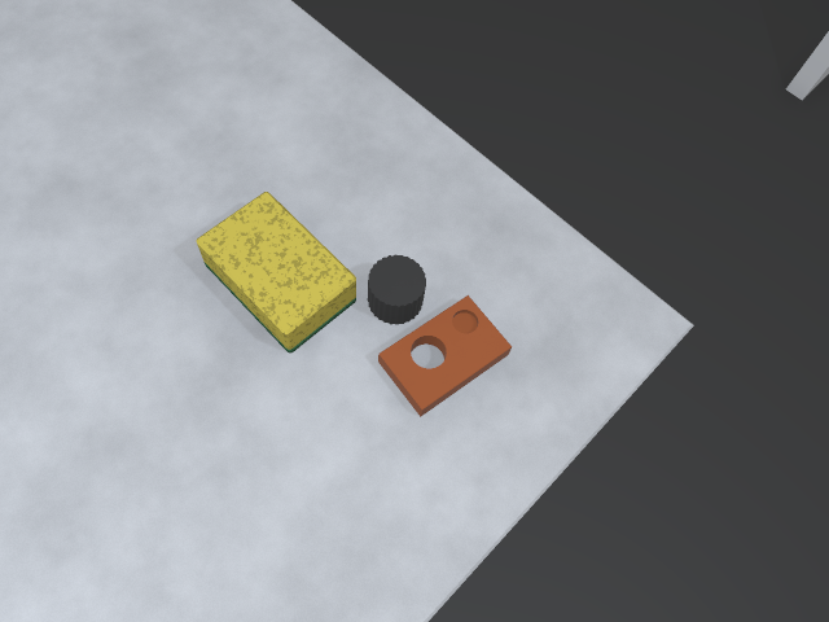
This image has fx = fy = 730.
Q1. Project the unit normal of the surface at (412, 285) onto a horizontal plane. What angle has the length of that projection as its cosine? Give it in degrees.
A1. 90

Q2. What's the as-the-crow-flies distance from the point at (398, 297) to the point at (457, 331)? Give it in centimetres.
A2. 4.9

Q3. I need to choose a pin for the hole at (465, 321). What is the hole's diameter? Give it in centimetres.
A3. 1.9

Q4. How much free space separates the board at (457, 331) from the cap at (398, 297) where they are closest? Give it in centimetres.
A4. 1.3

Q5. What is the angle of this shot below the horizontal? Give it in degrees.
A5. 64

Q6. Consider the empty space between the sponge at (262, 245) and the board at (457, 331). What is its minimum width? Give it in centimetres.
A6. 4.6

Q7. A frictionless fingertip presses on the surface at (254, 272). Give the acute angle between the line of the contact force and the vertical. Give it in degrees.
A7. 0

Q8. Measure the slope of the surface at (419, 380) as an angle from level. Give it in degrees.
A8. 0

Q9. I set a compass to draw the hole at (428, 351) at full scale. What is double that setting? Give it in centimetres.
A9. 2.5

